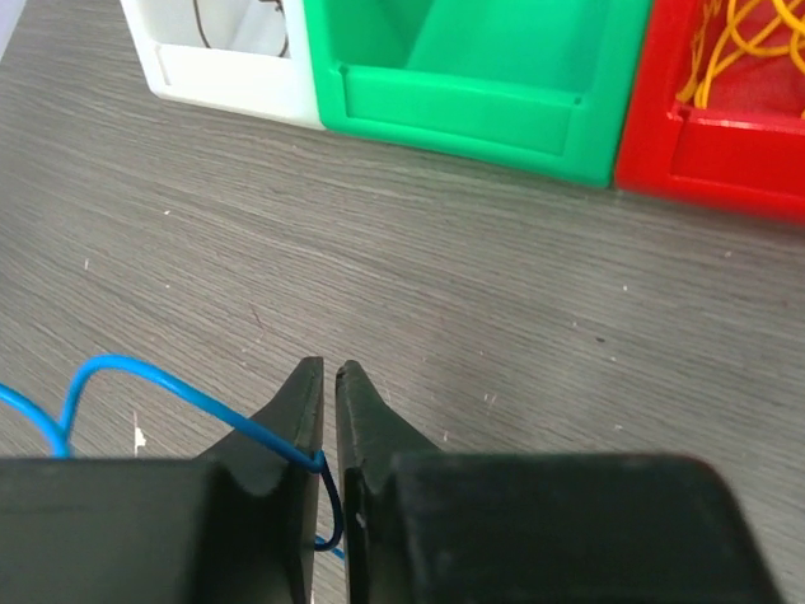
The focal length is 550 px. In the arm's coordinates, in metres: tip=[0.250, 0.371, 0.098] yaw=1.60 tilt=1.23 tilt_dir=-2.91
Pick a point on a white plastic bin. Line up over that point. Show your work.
White plastic bin: at (244, 76)
Spot straight below the gripper: (431, 406)
Offset right in the image: about -0.067 m
Offset up in the image: about 0.151 m
Image right, in the arm's axes = (cos(yaw), sin(yaw)) = (cos(1.60), sin(1.60)) = (-0.029, 1.000)
Image up, in the arm's axes = (-sin(yaw), cos(yaw)) = (-1.000, -0.029)
Move = offset right * image right + offset up * image up = -0.067 * (-0.029, 1.000) + 0.151 * (-1.000, -0.029) = (-0.149, -0.071) m
New position = tip + move = (0.250, 0.371) + (-0.149, -0.071) = (0.101, 0.300) m
Distance to move = sqrt((-0.149)^2 + (-0.071)^2) = 0.165 m
Lined up already (within 0.02 m)? 0.165 >= 0.02, so no
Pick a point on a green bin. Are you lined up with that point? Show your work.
Green bin: at (421, 47)
Spot straight below the gripper: (431, 406)
Offset right in the image: about 0.008 m
Offset up in the image: about 0.165 m
Image right, in the arm's axes = (cos(yaw), sin(yaw)) = (cos(1.60), sin(1.60)) = (-0.029, 1.000)
Image up, in the arm's axes = (-sin(yaw), cos(yaw)) = (-1.000, -0.029)
Move = offset right * image right + offset up * image up = 0.008 * (-0.029, 1.000) + 0.165 * (-1.000, -0.029) = (-0.165, 0.003) m
New position = tip + move = (0.250, 0.371) + (-0.165, 0.003) = (0.085, 0.374) m
Distance to move = sqrt((-0.165)^2 + 0.003^2) = 0.165 m
Lined up (within 0.02 m)? 0.165 >= 0.02, so no
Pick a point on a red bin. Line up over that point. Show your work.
Red bin: at (735, 158)
Spot straight below the gripper: (431, 406)
Offset right in the image: about 0.107 m
Offset up in the image: about 0.058 m
Image right, in the arm's axes = (cos(yaw), sin(yaw)) = (cos(1.60), sin(1.60)) = (-0.029, 1.000)
Image up, in the arm's axes = (-sin(yaw), cos(yaw)) = (-1.000, -0.029)
Move = offset right * image right + offset up * image up = 0.107 * (-0.029, 1.000) + 0.058 * (-1.000, -0.029) = (-0.061, 0.105) m
New position = tip + move = (0.250, 0.371) + (-0.061, 0.105) = (0.189, 0.476) m
Distance to move = sqrt((-0.061)^2 + 0.105^2) = 0.121 m
Lined up already (within 0.02 m)? 0.121 >= 0.02, so no
